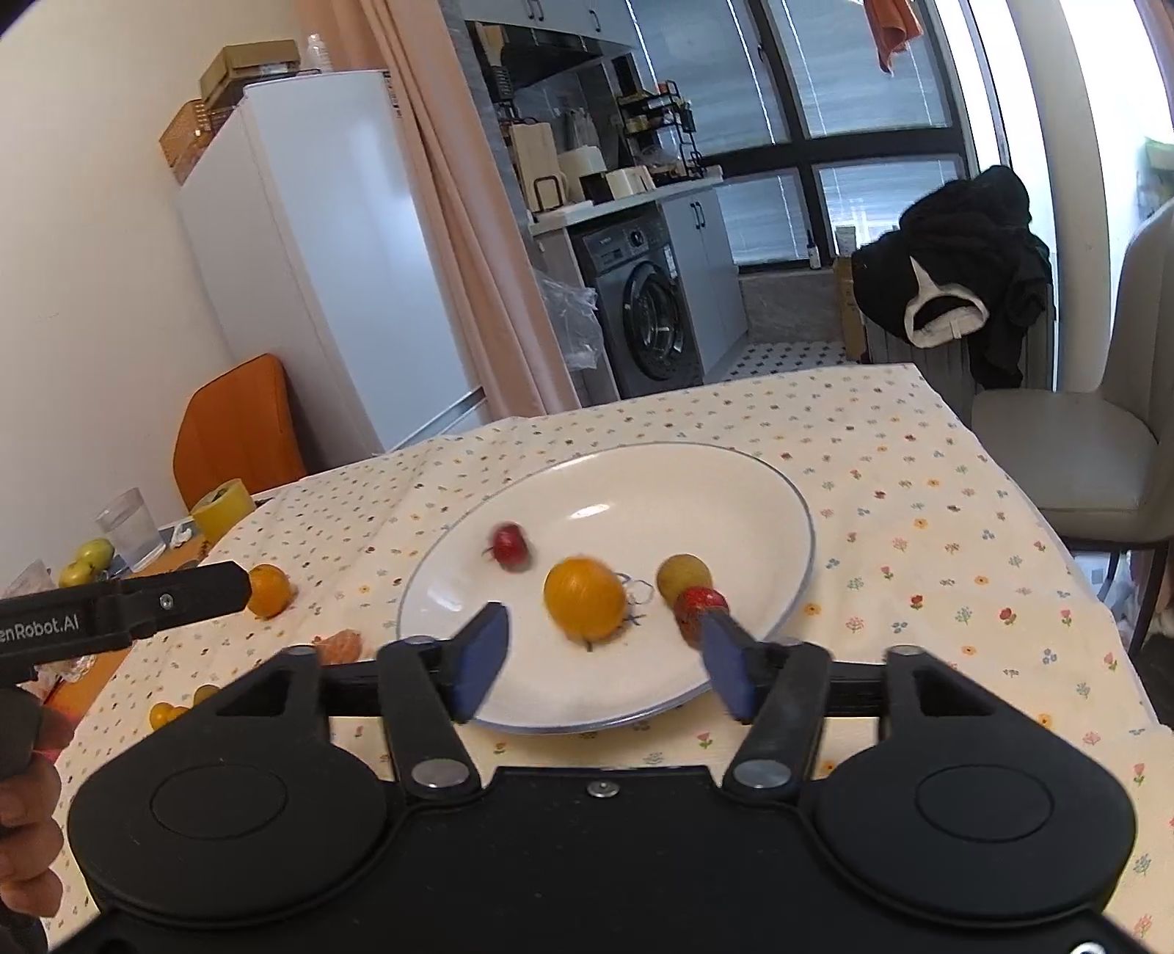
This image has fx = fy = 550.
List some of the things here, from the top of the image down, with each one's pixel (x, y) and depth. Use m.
white refrigerator: [303, 224], 0.853 m
black jacket: [974, 235], 0.781 m
black washing machine: [630, 265], 1.754 m
orange chair: [238, 424], 1.076 m
white plate: [631, 508], 0.323 m
yellow tape roll: [221, 509], 0.522 m
red fruit: [508, 546], 0.302 m
green fruit: [679, 572], 0.246 m
orange fruit: [272, 591], 0.354 m
orange fruit: [583, 596], 0.245 m
red fruit: [693, 602], 0.225 m

